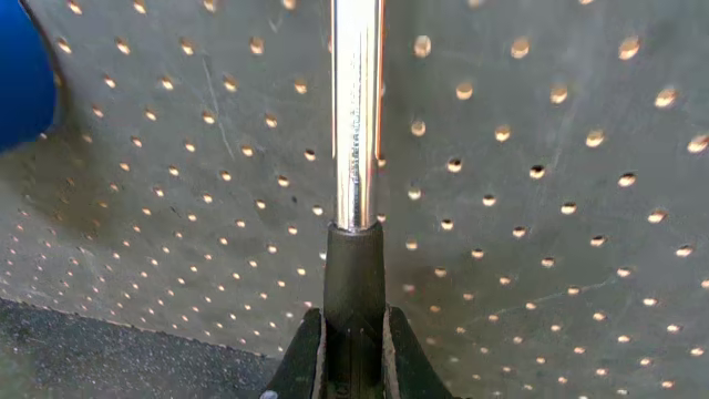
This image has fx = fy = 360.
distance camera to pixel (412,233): 15.5 cm
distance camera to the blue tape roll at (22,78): 14.2 cm
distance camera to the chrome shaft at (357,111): 7.9 cm
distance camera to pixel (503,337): 18.0 cm
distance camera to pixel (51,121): 16.6 cm
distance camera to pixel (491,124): 12.0 cm
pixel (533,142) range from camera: 12.0 cm
